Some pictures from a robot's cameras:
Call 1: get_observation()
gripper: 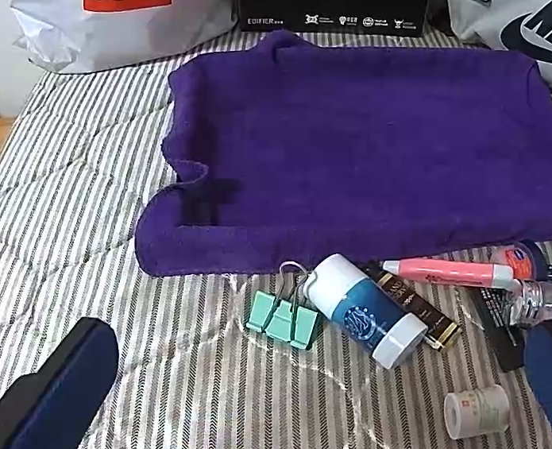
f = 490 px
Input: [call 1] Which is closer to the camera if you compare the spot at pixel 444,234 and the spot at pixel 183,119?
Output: the spot at pixel 444,234
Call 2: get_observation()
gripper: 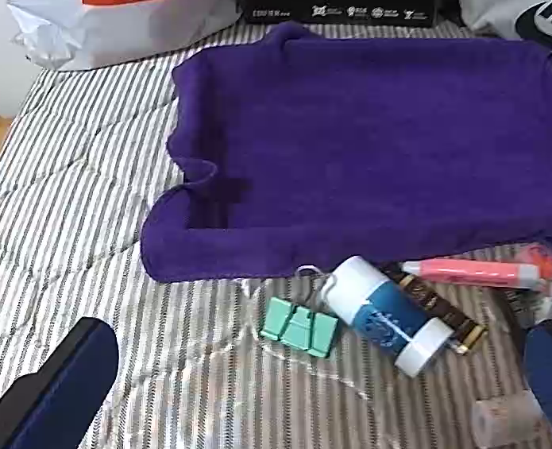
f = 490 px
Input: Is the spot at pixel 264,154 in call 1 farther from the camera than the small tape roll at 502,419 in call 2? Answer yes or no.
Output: yes
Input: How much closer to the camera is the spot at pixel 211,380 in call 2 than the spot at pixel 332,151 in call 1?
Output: 4.6 inches
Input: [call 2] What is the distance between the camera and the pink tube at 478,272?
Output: 11.3 inches
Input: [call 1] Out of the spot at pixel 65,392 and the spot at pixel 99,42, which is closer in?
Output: the spot at pixel 65,392
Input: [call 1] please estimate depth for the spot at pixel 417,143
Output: 15.7 inches
